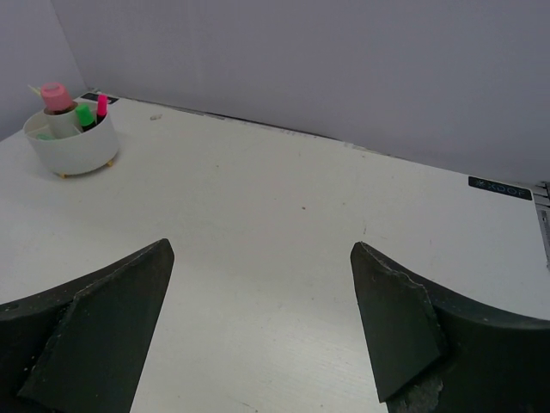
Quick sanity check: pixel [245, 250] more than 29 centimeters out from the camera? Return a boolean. true
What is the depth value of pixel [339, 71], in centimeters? 67.5 centimeters
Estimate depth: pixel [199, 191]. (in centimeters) 63.2 centimeters
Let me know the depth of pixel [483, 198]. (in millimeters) 615 millimeters
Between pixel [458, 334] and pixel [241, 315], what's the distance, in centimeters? 41.2 centimeters
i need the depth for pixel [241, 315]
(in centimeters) 45.2 centimeters
